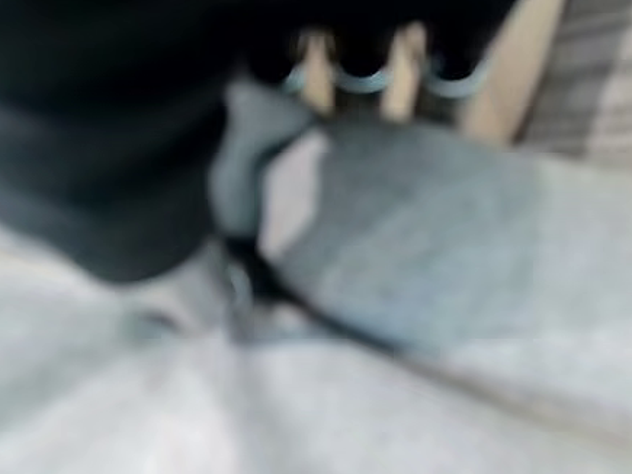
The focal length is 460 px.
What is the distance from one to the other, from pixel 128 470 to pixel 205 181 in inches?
2.71

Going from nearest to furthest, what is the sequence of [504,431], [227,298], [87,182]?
[87,182] < [504,431] < [227,298]

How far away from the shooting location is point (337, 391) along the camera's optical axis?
99mm

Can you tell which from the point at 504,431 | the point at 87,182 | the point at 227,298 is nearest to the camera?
the point at 87,182

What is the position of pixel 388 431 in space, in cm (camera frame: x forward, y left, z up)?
(9.1, -1.5, -3.9)

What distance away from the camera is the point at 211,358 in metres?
0.113

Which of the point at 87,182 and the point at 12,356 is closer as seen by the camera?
the point at 87,182

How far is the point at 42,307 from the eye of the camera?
0.411 ft

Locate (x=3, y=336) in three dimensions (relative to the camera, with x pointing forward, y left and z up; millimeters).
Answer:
(119, 80, -26)

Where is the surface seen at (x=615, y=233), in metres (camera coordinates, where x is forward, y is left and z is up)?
(0.103, -0.068, 0.001)

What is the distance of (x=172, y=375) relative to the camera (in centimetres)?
11.3

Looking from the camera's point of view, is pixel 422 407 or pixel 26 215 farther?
pixel 422 407

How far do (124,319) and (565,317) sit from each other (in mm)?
107

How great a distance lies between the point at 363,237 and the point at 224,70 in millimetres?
60

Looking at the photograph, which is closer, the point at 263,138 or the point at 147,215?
the point at 147,215

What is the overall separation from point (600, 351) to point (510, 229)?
0.032 m

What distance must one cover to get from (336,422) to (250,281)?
0.041m

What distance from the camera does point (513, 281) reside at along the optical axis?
102 mm

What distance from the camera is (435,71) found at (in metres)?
0.110

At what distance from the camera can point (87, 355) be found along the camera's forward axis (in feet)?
0.383

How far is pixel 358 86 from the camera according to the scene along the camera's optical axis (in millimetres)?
124

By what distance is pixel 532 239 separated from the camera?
105 millimetres
